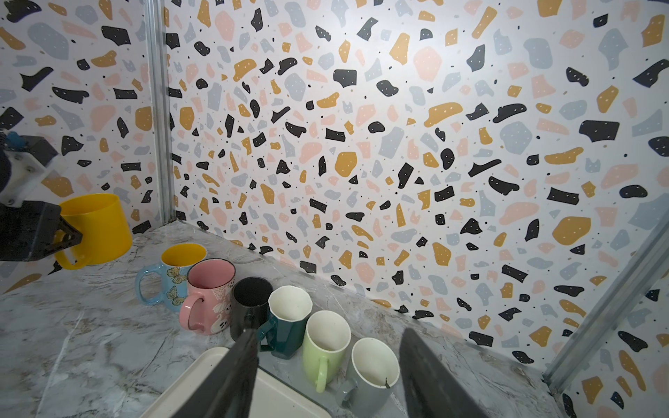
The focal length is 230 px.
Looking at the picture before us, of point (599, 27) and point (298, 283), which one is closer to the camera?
point (599, 27)

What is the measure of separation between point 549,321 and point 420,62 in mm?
636

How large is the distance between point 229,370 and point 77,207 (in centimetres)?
53.2

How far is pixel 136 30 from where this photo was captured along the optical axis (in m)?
0.60

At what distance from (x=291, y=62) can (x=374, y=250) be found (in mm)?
500

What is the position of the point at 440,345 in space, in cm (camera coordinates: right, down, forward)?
(27.4, 31.9, 57.7)

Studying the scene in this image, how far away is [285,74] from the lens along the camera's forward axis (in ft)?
1.92

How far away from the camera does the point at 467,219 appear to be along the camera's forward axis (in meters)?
0.55

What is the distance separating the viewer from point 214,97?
65.7cm

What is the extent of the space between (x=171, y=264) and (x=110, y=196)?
0.558ft

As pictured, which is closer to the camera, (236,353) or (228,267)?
(236,353)

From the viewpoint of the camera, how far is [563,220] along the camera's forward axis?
19.41 inches

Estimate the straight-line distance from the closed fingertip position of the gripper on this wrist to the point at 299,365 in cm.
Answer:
44.3

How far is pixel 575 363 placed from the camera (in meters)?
0.54

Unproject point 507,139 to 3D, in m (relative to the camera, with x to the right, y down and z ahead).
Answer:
(0.371, -0.130, 0.486)

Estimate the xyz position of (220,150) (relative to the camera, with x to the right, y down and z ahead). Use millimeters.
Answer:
(-326, -158, 705)

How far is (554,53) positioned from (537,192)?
0.25m

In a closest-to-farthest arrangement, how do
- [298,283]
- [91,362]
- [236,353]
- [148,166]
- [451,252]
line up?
[236,353]
[91,362]
[451,252]
[298,283]
[148,166]

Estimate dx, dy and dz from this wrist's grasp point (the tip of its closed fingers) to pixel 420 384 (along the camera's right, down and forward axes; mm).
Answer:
(30, 2, -20)

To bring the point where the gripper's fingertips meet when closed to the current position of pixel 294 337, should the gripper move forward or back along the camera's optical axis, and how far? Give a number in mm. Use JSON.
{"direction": "forward", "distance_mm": 334}

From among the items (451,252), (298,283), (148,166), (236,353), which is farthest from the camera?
(148,166)

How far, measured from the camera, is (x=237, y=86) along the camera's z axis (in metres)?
0.63

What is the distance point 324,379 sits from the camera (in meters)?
0.36

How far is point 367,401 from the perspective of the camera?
0.37 m

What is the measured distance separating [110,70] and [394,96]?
0.70 m

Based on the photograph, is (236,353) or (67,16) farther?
(67,16)

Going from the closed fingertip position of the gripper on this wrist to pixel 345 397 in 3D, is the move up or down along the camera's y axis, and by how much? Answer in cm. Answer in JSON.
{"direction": "down", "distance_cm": 22.8}
